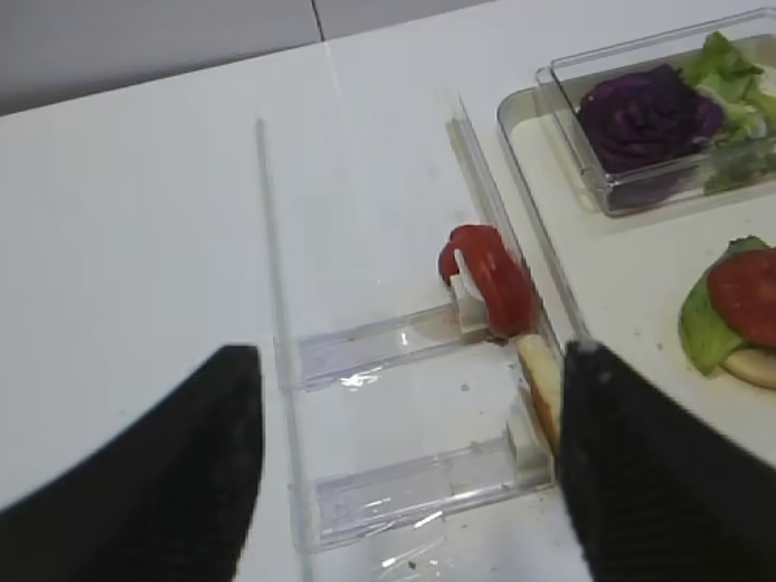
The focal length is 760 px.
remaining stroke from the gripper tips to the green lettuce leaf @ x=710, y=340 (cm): 30
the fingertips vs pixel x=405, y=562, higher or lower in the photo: higher
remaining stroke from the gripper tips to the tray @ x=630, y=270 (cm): 37
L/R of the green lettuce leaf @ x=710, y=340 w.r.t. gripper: right
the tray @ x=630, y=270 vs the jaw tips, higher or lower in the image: higher
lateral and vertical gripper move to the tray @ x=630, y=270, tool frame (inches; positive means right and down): (+6, +6)
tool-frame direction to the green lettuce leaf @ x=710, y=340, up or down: down
